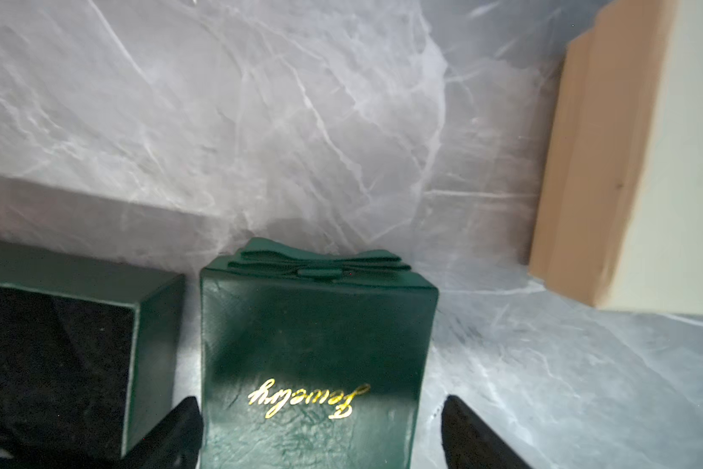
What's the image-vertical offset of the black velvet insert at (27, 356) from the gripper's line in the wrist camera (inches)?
up: 0.5 in
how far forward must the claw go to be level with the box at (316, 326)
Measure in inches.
0.6 in
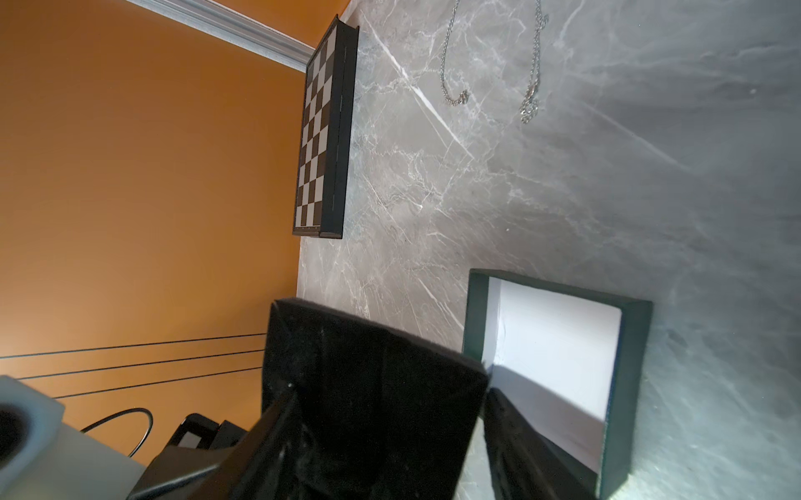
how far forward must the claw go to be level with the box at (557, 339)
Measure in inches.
2.4 in
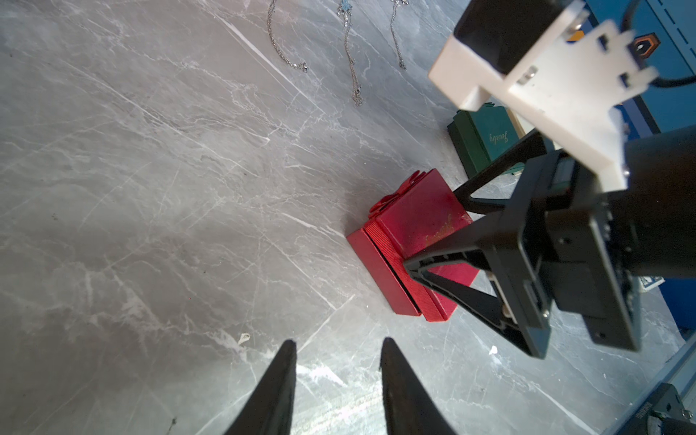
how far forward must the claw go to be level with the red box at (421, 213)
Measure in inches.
4.3 in
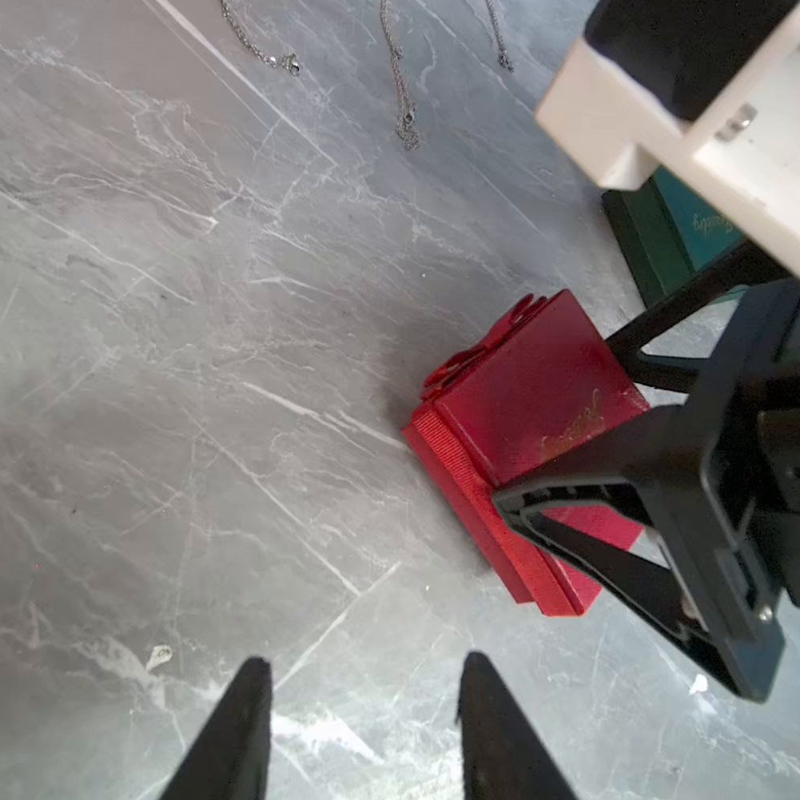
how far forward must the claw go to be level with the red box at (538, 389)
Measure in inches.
4.5 in
